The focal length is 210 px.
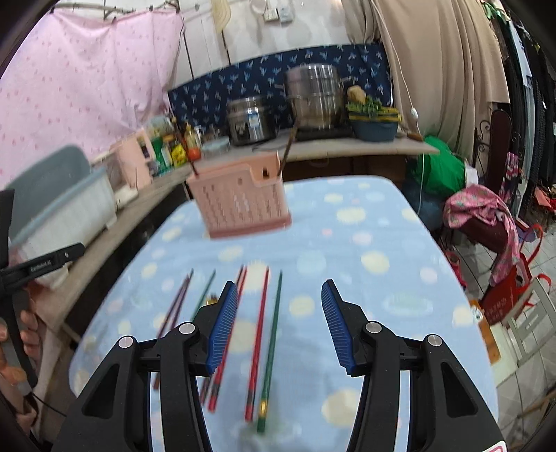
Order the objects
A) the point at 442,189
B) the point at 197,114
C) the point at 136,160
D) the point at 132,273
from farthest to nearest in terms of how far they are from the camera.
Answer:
1. the point at 197,114
2. the point at 442,189
3. the point at 136,160
4. the point at 132,273

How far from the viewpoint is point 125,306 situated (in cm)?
33.6

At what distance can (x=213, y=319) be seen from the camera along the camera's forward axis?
0.271ft

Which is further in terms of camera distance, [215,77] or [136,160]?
[215,77]

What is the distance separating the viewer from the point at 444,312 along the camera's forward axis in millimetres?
211

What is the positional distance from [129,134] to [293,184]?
3.184 ft

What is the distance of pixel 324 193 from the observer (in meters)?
0.539

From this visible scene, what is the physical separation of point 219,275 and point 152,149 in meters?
0.762

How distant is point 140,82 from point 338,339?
4.836 ft

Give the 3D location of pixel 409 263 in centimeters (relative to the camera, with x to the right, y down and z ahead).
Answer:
(20.6, 4.7, 29.6)

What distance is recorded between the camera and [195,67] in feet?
3.568

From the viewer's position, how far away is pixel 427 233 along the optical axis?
34.1cm

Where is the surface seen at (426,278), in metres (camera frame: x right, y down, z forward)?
(0.220, 0.067, 0.264)

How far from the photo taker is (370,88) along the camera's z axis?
3.111ft

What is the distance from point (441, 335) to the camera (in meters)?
0.187

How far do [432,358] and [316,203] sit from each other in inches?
18.42

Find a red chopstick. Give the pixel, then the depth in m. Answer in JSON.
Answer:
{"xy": [259, 334], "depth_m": 0.259}

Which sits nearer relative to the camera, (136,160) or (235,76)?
(136,160)

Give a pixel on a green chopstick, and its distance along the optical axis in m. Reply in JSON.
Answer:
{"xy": [271, 350], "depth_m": 0.236}
